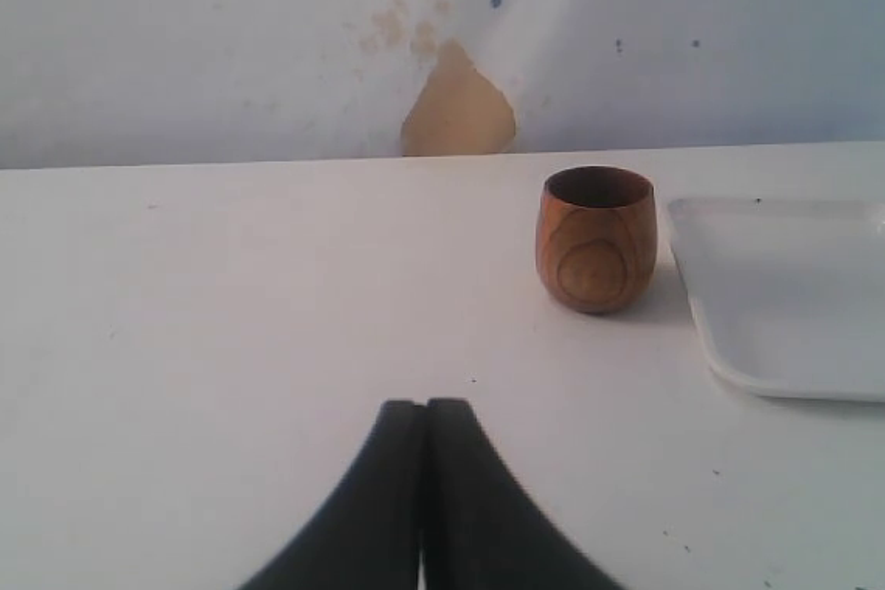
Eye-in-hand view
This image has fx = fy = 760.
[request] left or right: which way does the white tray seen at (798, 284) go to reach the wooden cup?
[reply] Left
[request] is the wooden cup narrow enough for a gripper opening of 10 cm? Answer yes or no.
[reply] Yes
